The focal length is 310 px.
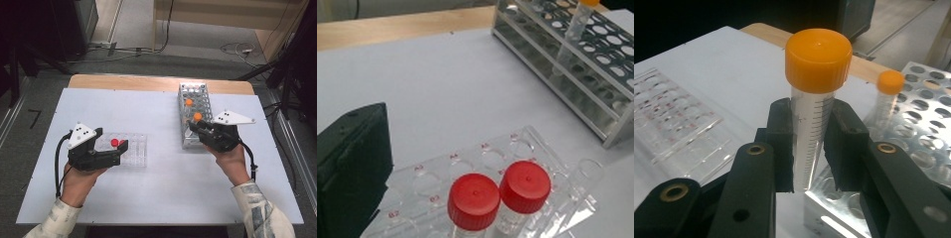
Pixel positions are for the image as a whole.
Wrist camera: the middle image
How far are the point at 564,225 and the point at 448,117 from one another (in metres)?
0.182

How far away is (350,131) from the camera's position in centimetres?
7.8

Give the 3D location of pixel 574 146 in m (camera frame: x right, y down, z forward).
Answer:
(0.105, 0.030, 0.325)

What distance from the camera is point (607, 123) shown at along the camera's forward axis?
1.058 ft

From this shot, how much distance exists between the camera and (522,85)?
1.270 ft

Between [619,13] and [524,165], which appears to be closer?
[524,165]

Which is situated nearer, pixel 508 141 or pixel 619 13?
pixel 508 141

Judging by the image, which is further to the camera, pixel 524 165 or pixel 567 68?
pixel 567 68

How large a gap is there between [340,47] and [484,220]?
1.230 feet

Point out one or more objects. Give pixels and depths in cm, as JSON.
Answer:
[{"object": "rack", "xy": [588, 59], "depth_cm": 31.7}]

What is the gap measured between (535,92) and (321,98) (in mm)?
239

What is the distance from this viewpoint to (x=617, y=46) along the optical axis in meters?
0.344

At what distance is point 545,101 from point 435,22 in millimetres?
241

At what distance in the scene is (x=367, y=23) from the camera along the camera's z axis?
1.550ft

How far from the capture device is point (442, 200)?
18.4 centimetres

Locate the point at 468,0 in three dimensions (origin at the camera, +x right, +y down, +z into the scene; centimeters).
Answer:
(-4.7, -81.5, 212.4)

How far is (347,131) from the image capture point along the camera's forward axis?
7.8 centimetres

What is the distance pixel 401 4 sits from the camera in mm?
1927
